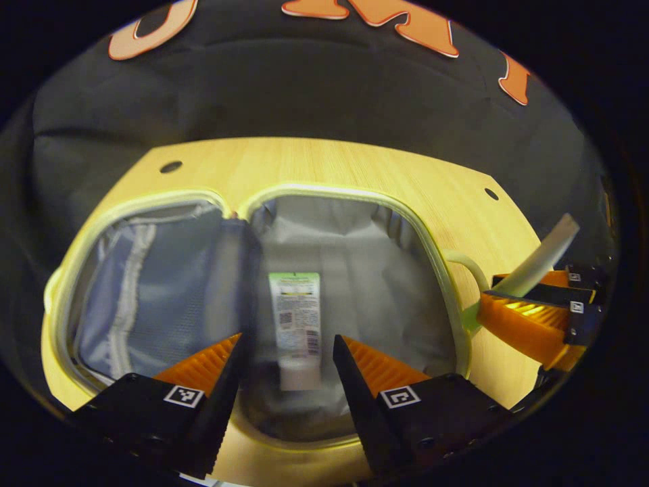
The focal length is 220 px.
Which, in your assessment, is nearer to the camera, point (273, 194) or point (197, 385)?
point (197, 385)

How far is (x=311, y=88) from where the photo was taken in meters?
0.343

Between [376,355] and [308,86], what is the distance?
0.506 metres

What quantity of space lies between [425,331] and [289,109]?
521 mm

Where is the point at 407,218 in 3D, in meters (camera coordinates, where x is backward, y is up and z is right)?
(-0.250, 0.035, 0.104)

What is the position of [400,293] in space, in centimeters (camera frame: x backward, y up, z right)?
(-23.7, -6.5, 9.2)

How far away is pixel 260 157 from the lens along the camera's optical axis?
1.364 ft

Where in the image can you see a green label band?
[296, 280]

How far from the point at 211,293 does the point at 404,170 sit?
470 mm

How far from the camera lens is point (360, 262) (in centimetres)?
26.3

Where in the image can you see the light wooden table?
(332, 162)

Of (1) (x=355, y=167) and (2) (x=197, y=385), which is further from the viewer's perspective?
(1) (x=355, y=167)

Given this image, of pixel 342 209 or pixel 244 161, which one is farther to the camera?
pixel 244 161

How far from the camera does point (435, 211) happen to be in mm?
373

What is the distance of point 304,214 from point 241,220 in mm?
92

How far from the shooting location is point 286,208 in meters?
0.274

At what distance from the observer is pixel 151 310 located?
16.2 cm

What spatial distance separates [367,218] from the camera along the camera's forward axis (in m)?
0.280

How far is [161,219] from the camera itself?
0.750 feet
